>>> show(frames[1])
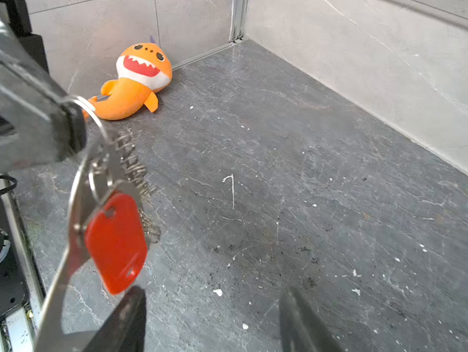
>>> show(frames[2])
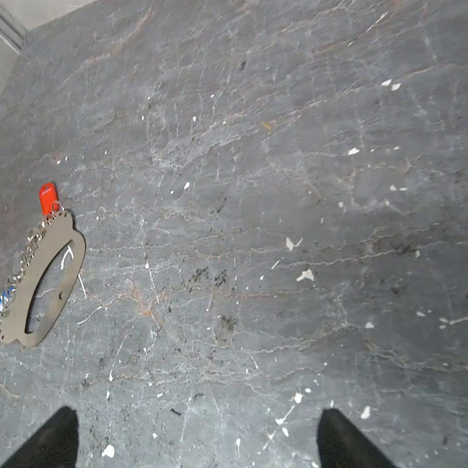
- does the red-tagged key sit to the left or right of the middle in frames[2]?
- left
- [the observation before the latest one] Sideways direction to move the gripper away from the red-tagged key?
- right
